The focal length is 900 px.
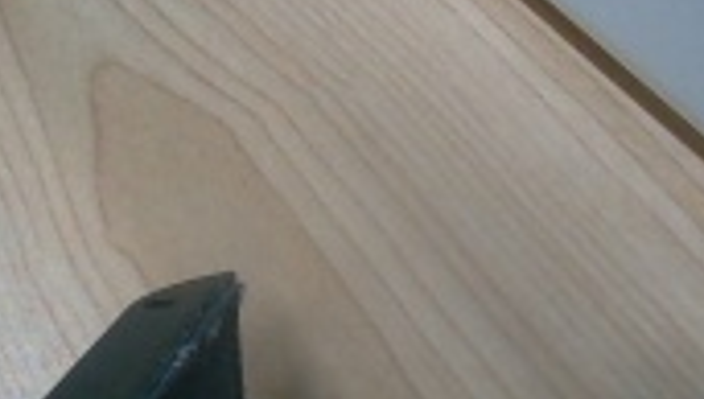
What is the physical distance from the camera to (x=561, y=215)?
121mm

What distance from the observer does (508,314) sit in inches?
4.45

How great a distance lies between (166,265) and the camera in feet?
0.396

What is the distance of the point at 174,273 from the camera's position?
0.120 metres

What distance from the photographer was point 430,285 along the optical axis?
0.116 metres

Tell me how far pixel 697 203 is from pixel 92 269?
82 millimetres

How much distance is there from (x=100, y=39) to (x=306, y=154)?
4.1 centimetres

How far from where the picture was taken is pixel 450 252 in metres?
0.119

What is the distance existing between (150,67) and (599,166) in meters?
0.069

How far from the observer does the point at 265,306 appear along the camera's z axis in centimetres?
11.6

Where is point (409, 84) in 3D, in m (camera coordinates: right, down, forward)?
(0.009, -0.017, 0.137)

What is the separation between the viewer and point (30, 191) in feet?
0.425

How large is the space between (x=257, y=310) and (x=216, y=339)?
0.111ft

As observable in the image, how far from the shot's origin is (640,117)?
13.0 cm

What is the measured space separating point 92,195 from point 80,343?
0.023 m

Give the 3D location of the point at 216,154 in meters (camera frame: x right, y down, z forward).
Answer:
(-0.019, -0.006, 0.131)

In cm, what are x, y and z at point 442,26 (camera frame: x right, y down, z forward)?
(1.5, -2.7, 14.3)

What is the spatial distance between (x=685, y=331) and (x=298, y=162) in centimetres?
5.8
